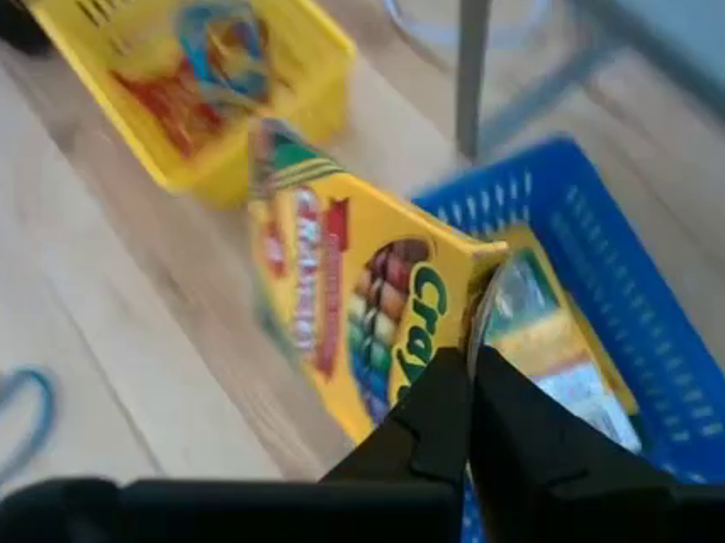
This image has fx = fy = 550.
> Estimate the extra distance from the camera to point <654, 438> compared with the yellow-and-green crayon box at pixel <352, 282>.
About 0.096 m
> Estimate the extra distance from the camera to point <635, 29> compared with point <425, 380>.
About 0.051 m
> Estimate the extra distance from the camera to point <486, 80> compared with point <586, 453>.
About 0.255 m
